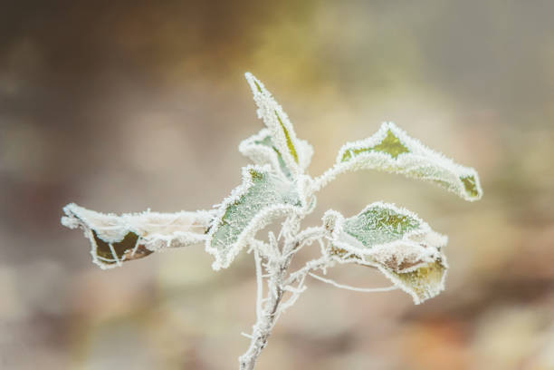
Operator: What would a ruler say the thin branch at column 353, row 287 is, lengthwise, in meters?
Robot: around 0.020 meters
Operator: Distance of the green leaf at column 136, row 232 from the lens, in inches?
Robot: around 4.3 inches
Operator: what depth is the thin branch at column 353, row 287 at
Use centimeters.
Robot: around 12.3 centimeters
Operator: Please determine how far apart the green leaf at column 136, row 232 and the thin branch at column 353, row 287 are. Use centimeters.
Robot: around 5.0 centimeters
